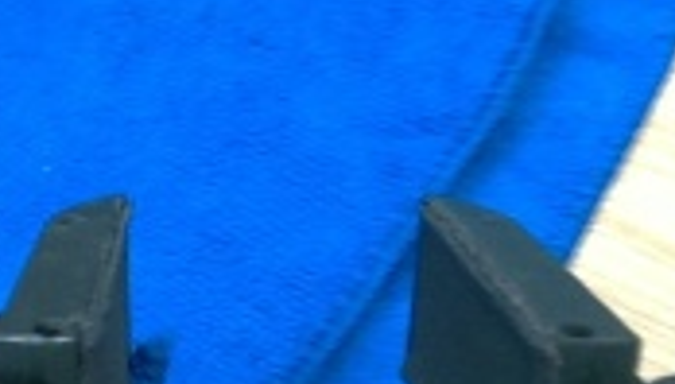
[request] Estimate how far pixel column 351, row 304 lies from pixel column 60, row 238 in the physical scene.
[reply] Approximately 8.0 centimetres
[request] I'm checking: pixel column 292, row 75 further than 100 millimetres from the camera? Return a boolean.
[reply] True
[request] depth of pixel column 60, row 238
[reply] Approximately 8.6 centimetres
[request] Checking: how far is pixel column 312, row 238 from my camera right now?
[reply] Approximately 16.6 centimetres
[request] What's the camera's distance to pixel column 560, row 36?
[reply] Approximately 19.3 centimetres
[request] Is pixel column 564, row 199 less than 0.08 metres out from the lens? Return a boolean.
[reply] False
